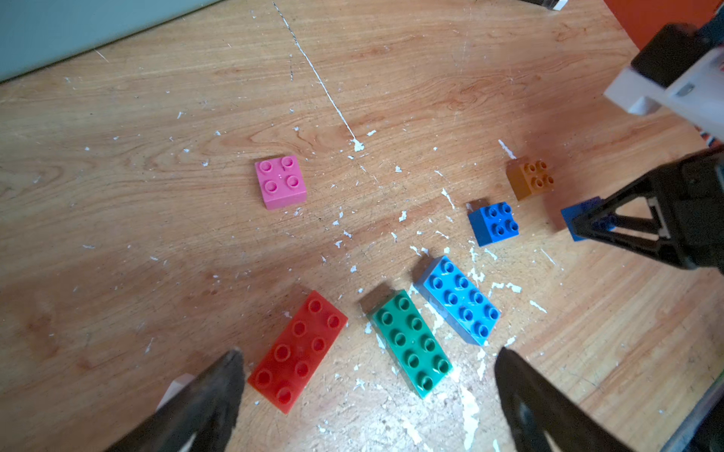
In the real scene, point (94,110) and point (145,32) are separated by 8.3 cm, point to point.
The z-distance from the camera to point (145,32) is 22.4 cm.
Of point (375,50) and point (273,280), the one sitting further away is point (375,50).
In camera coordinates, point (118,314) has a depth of 16.4 cm.
